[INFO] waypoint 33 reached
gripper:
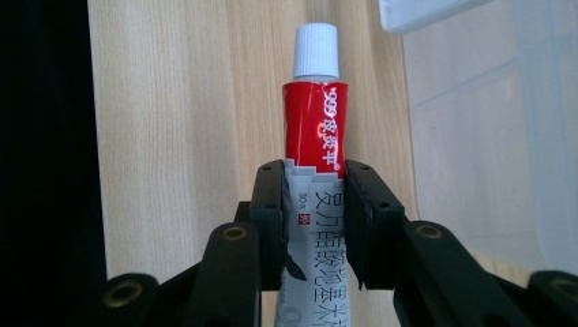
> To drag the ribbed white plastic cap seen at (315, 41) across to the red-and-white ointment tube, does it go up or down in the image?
down
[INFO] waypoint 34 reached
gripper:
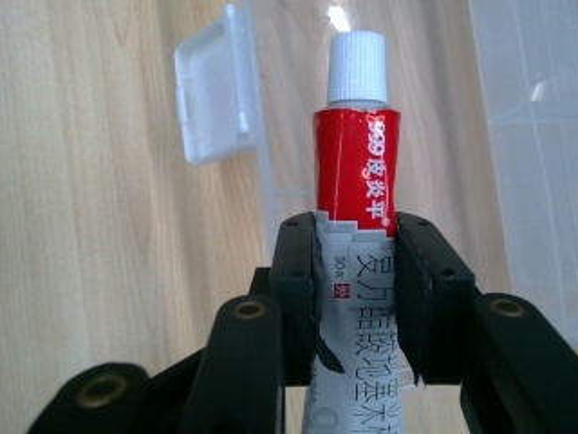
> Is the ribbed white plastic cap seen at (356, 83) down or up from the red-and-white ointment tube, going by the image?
up
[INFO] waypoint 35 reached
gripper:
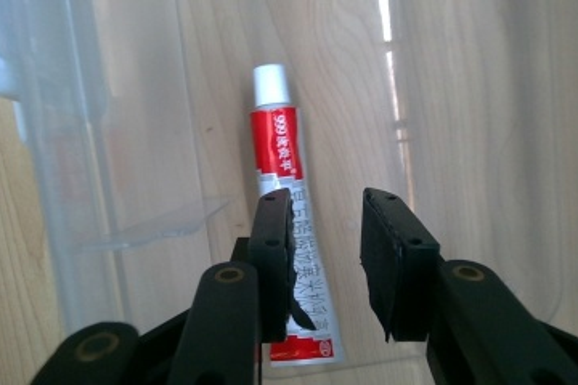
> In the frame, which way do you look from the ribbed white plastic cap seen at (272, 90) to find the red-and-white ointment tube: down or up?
down
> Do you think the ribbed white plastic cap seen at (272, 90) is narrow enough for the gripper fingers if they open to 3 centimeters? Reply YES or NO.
YES.
